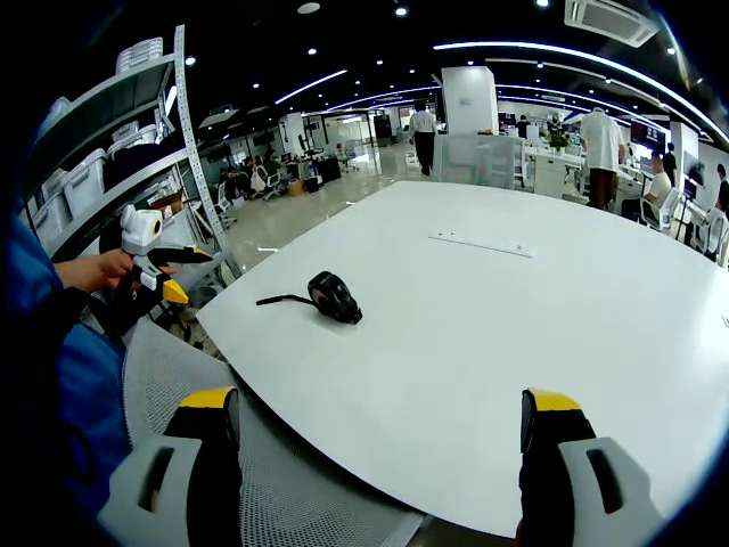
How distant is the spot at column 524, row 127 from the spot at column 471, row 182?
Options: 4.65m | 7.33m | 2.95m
4.65m

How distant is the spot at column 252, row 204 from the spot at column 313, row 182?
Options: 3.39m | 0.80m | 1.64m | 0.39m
1.64m

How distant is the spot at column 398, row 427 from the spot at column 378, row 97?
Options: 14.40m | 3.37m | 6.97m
6.97m

